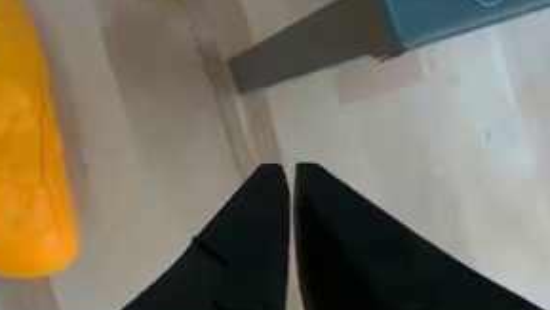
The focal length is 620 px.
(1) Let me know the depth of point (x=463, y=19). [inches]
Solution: 5.1 inches
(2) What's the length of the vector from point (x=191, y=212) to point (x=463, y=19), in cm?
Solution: 14.8 centimetres
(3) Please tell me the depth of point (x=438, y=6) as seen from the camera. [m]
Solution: 0.127 metres
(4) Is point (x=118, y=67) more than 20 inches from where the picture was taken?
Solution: no
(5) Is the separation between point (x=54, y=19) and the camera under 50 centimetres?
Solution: yes
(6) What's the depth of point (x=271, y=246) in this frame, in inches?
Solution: 3.0 inches
